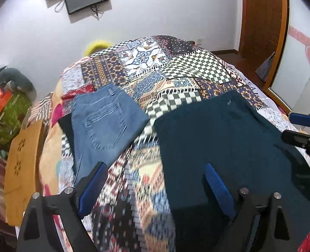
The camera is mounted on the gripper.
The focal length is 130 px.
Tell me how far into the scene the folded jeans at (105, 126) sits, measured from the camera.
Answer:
33.8 cm
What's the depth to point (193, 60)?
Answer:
48.1 cm
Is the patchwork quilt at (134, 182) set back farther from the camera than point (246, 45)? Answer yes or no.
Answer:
no
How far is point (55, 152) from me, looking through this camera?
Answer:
33.6 cm
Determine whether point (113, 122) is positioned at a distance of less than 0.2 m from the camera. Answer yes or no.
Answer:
no
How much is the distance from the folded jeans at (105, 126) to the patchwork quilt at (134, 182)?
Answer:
19.2 cm
